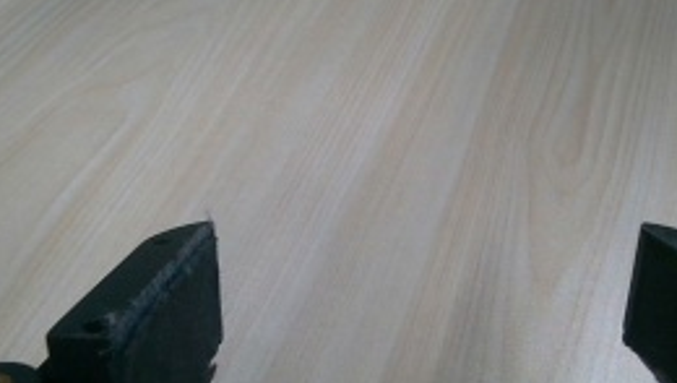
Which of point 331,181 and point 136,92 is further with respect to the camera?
point 136,92

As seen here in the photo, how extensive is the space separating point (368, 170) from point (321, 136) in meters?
0.023

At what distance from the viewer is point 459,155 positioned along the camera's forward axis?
203mm

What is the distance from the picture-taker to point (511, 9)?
0.828 feet

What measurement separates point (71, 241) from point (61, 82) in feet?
0.257

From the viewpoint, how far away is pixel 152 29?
0.251m

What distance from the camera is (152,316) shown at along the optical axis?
0.073 m

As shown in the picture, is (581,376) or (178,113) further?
(178,113)

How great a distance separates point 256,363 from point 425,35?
0.508 ft

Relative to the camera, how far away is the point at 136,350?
6.9 cm

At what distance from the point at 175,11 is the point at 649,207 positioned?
0.209m

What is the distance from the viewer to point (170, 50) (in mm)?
242

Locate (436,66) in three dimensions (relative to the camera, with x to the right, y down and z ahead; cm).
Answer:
(4.0, -5.1, 23.1)

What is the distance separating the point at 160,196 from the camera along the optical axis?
0.197m

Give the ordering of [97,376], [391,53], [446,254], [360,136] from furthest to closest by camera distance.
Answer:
[391,53]
[360,136]
[446,254]
[97,376]

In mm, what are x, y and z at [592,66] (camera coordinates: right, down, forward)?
(105, -51, 229)

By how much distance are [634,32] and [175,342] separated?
0.783ft

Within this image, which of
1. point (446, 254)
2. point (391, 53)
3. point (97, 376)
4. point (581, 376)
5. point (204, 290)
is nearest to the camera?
point (97, 376)

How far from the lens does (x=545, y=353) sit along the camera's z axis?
6.20 inches

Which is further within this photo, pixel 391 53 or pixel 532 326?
pixel 391 53

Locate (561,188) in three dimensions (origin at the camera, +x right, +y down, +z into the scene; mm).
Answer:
(77, -1, 192)

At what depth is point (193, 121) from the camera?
0.217 m

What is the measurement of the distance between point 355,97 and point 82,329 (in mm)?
168
